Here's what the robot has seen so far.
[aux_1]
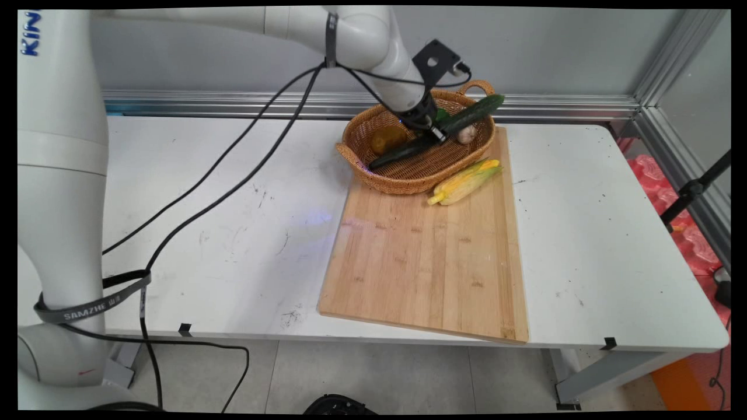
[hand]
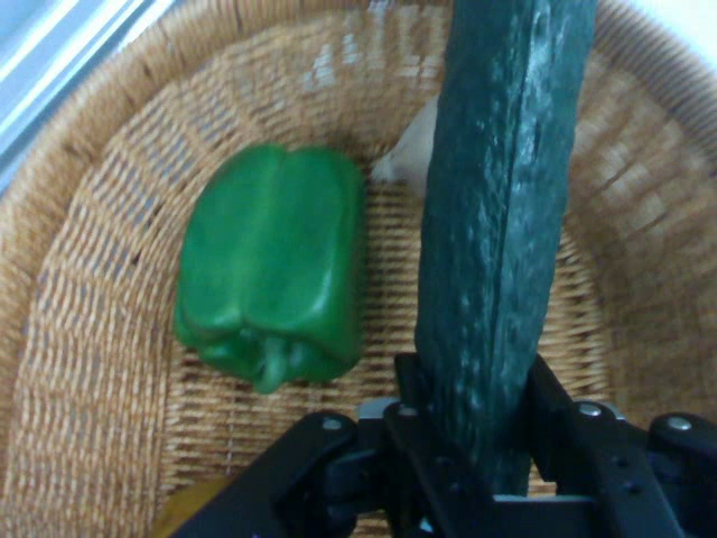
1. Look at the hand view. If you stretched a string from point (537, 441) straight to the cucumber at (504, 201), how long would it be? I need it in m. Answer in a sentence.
My estimate is 0.052 meters.
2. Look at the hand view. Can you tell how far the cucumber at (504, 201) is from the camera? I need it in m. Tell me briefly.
Maybe 0.141 meters.
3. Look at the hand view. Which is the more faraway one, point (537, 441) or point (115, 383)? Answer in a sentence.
The farther one is point (115, 383).
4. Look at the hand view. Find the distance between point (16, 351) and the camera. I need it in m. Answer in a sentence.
Point (16, 351) sits about 0.235 meters away.
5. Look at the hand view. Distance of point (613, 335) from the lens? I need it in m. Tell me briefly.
Roughly 0.260 meters.
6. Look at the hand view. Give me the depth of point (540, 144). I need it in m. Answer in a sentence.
It's about 0.141 meters away.
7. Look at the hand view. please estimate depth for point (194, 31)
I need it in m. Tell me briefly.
Around 0.255 meters.
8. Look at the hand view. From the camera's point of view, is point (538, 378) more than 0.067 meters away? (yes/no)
Yes.
